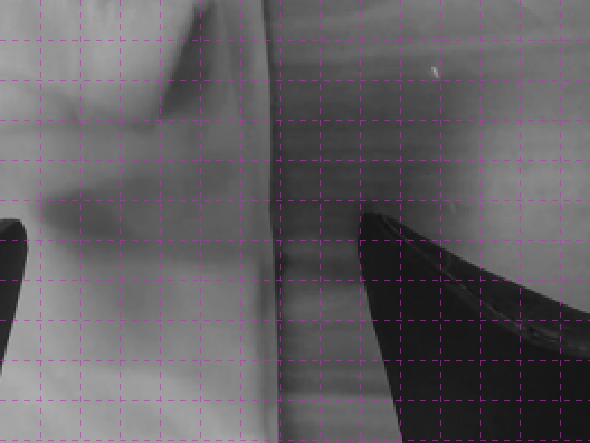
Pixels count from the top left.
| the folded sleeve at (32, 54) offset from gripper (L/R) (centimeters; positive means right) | -3.5 |
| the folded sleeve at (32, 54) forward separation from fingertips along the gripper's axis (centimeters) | 2.2 |
